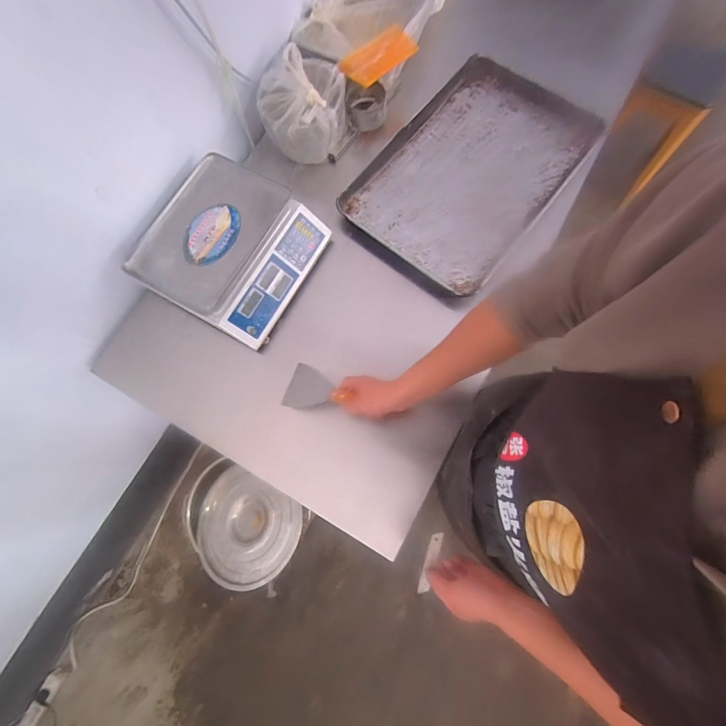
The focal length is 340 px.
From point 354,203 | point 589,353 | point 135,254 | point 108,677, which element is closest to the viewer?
point 589,353

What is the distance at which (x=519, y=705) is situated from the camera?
1267 millimetres

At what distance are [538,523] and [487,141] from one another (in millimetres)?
944

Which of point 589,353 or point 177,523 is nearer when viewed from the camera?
point 589,353

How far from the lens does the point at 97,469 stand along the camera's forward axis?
1129 millimetres

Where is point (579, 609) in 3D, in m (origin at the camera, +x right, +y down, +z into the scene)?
(0.191, 0.218, 0.303)

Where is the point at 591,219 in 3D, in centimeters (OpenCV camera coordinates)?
(125.7, -78.8, 188.5)

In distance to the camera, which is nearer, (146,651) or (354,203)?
(354,203)

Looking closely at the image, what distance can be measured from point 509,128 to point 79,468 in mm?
1616

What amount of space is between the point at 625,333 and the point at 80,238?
1.081 meters

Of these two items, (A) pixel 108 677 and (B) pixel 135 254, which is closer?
(B) pixel 135 254

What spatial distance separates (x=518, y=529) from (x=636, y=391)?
22.2 cm

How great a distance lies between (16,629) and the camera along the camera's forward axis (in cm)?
112.9

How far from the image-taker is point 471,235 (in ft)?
2.771

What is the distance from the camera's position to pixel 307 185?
3.080 feet

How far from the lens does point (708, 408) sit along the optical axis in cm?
20.0

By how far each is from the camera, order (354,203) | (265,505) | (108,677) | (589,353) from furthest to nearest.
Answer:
1. (108,677)
2. (265,505)
3. (354,203)
4. (589,353)

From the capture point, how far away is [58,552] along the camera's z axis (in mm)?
1167

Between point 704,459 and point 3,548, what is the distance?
1673mm

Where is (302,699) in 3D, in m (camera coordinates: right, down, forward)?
(-0.236, 1.316, 1.341)

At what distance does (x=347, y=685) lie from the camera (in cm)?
132.5

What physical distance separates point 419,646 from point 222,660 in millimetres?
784

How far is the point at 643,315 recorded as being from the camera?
0.803 feet
